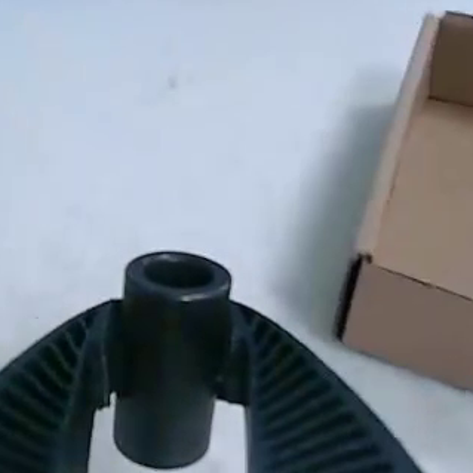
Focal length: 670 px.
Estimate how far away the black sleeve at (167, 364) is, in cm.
13.0
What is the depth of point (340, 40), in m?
0.358
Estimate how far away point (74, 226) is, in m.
0.263
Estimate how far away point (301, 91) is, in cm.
32.6
